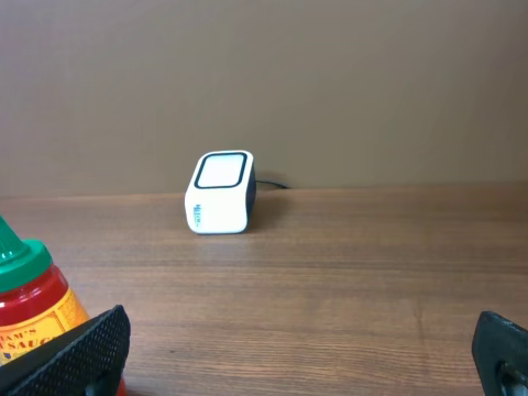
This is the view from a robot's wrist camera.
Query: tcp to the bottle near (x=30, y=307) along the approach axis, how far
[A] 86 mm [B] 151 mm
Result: A
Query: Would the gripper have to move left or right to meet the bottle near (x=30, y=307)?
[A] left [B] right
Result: A
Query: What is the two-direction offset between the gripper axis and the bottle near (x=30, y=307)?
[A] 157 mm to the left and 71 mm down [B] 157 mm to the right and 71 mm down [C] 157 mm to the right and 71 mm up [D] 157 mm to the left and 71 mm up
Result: A
